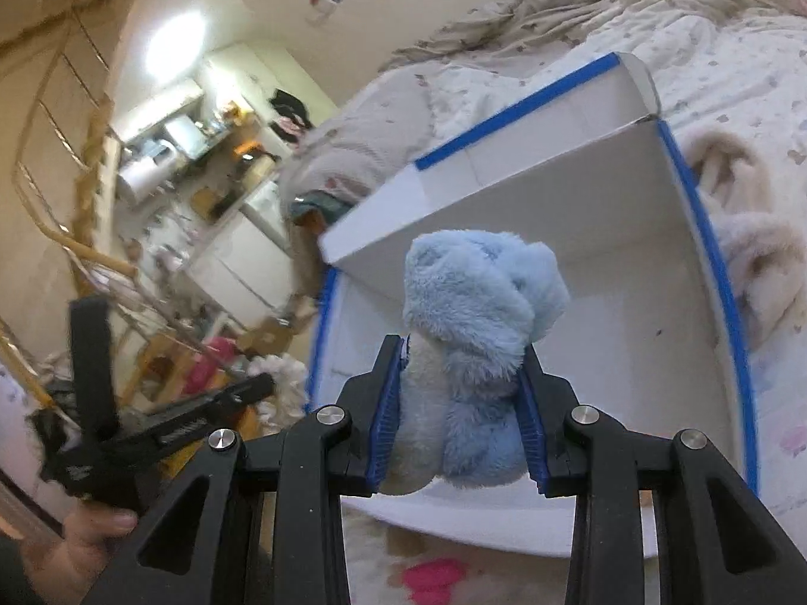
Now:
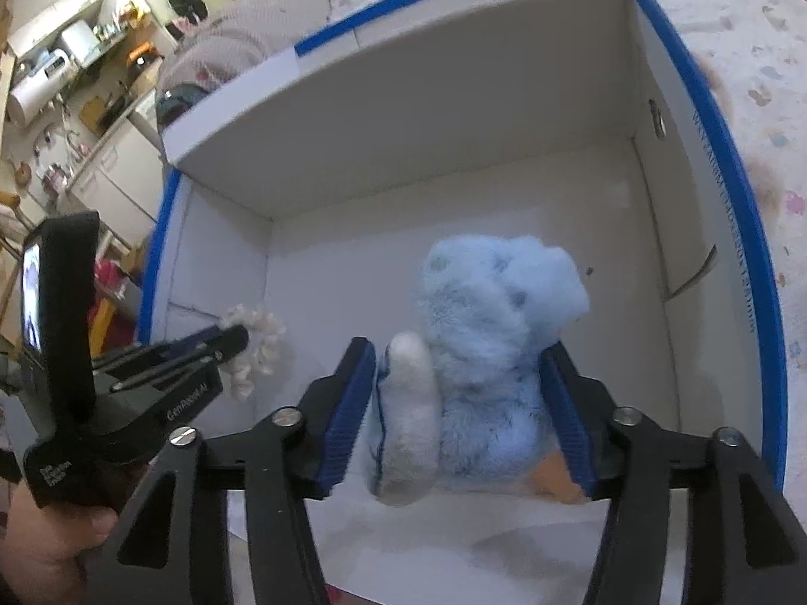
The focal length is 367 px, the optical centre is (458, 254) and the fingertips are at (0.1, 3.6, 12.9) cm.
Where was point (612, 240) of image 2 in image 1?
[674, 307]
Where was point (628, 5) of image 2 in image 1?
[656, 137]
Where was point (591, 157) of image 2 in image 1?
[656, 246]
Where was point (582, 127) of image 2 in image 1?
[645, 225]
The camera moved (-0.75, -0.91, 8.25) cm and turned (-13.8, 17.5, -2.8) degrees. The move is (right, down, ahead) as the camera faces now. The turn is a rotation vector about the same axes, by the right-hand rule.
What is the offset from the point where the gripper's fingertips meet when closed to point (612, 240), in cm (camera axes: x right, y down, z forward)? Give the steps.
Same point in image 1: (674, 307)
Lens distortion: too large to triangulate
Depth ~ 19.9 cm
Right of the camera ~ 8.9 cm
Down from the camera ~ -0.9 cm
Offset = (right, down, depth) - fingertips = (8.9, -0.9, 19.9) - (0.1, 3.6, 12.9) = (8.8, -4.5, 7.0) cm
Between the fingers? no
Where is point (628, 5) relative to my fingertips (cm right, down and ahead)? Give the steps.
Same point in image 1: (656, 137)
Lens distortion: significant, but it mostly cancels in the depth
Corrected for the turn = (656, 137) rotated by (13.8, -17.5, 2.8) degrees = (548, 57)
Disparity in x = 548 - 628 = -80 px
Pixels from centre = 548 - 458 = 90 px
Depth = (focal length * move right - pixels from centre * move ahead) / disparity = (367 * (-0.75) - 90 * 8.25) / (-80) = (-275.25 - 742.5) / (-80) = -1017.75 / (-80) = 12.7 cm
Right of the camera ~ 7.8 cm
Down from the camera ~ -11.6 cm
Offset = (right, down, depth) - fingertips = (7.8, -11.6, 12.7) - (0.1, 3.6, 12.9) = (7.7, -15.2, -0.2) cm
Between the fingers? no
